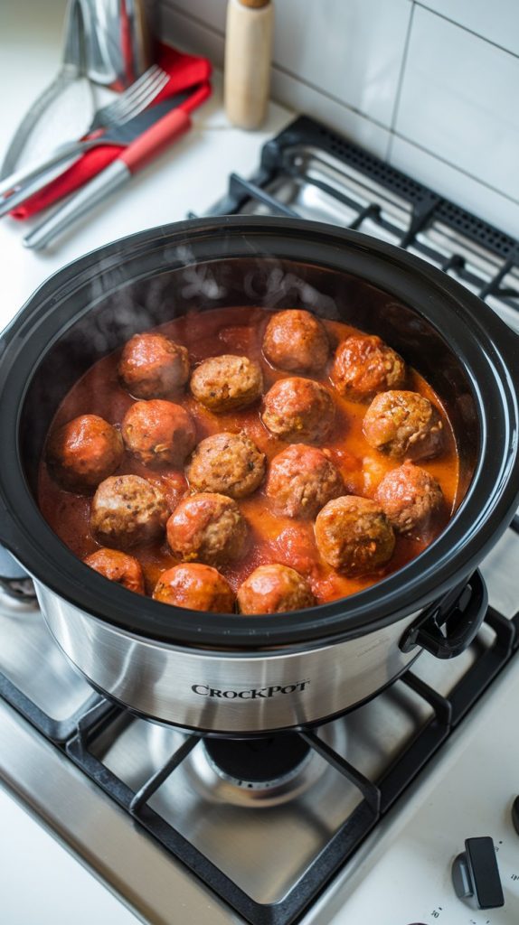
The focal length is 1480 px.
I'd like the real length of the meatball at (195, 588), please.
[a] 7.6 cm [b] 4.5 cm [c] 12.9 cm [d] 2.7 cm
=> b
What is the depth value of the stove burner at (258, 760)?
[a] 55.9 cm [b] 97.2 cm [c] 169.0 cm [d] 32.1 cm
=> b
How far is the meatball at (195, 588) located from the kitchen utensil at (112, 176)?
[a] 46.4 cm [b] 90.4 cm
=> a
Can you tell me which is farther away, the kitchen utensil at (112, 176) or the meatball at (195, 588)?
[a] the kitchen utensil [b] the meatball
=> a
